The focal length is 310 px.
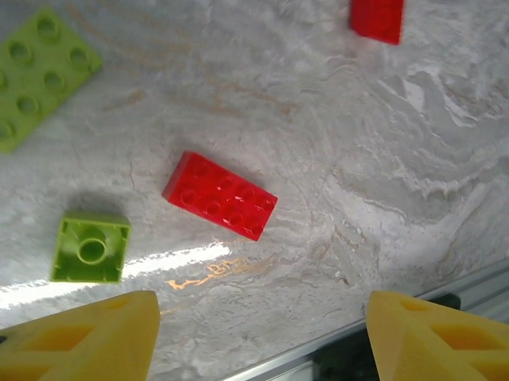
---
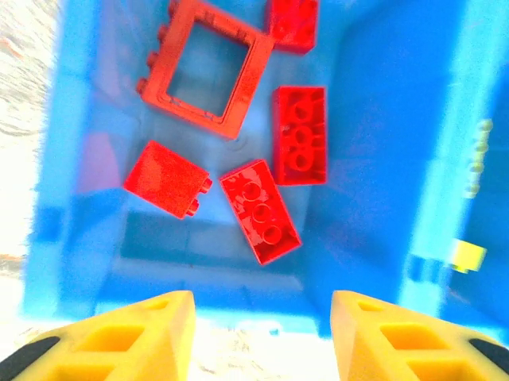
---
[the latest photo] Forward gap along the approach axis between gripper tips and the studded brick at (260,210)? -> 4.4 inches.
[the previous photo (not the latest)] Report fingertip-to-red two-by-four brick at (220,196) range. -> 3.9 inches.
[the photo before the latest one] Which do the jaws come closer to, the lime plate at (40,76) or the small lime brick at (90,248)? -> The small lime brick.
